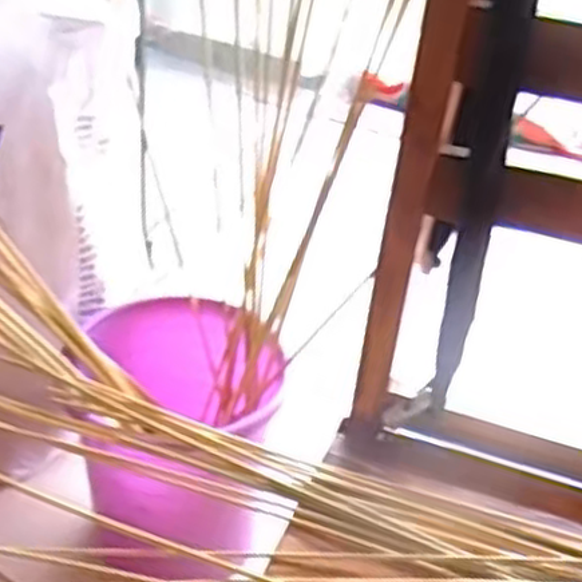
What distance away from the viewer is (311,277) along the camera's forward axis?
3.358 feet

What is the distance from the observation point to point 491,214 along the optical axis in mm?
618

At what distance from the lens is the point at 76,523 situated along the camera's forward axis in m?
1.153

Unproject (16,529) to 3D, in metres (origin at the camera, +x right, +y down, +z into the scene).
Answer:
(-0.352, 0.306, 1.156)

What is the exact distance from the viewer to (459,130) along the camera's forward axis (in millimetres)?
599

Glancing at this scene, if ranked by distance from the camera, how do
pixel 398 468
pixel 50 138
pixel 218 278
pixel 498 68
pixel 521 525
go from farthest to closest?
pixel 218 278
pixel 50 138
pixel 398 468
pixel 521 525
pixel 498 68

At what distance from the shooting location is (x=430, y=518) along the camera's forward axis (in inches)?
26.03

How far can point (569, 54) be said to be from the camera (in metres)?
0.597

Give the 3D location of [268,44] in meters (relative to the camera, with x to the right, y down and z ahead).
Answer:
(-0.026, -0.284, 1.037)

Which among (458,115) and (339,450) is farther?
(339,450)

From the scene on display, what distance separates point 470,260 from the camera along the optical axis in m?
0.640

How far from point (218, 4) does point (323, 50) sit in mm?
141

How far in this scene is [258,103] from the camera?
1.044 metres

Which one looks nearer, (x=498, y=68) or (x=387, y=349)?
(x=498, y=68)

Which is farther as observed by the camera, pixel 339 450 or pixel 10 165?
pixel 10 165

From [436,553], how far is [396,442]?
12.8cm

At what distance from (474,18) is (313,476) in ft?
1.184

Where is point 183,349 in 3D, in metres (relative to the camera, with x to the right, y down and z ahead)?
(-0.131, 0.072, 1.102)

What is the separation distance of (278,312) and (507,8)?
0.548 m

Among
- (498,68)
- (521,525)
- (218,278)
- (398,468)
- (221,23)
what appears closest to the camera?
(498,68)

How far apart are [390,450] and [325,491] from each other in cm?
9.6

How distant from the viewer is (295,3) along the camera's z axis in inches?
39.25

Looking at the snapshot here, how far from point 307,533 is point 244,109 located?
22.48 inches
